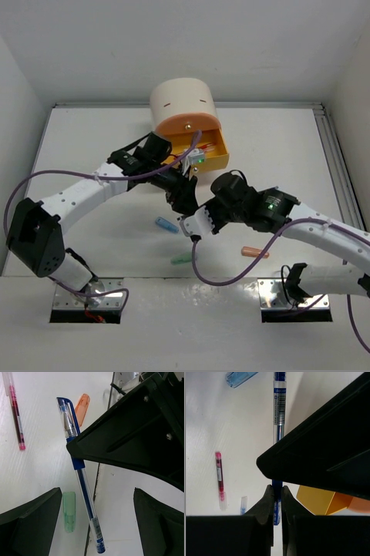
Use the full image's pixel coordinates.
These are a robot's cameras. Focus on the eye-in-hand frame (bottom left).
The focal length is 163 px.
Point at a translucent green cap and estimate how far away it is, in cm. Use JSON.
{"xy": [69, 512], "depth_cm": 33.5}
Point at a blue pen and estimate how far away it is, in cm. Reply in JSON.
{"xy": [80, 475], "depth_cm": 14.6}
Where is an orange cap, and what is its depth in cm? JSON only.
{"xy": [81, 403], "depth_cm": 36.7}
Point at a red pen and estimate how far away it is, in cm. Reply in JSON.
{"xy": [16, 421], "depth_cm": 28.7}
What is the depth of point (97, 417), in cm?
40.2
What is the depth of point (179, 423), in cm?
9.9
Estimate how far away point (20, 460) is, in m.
0.290
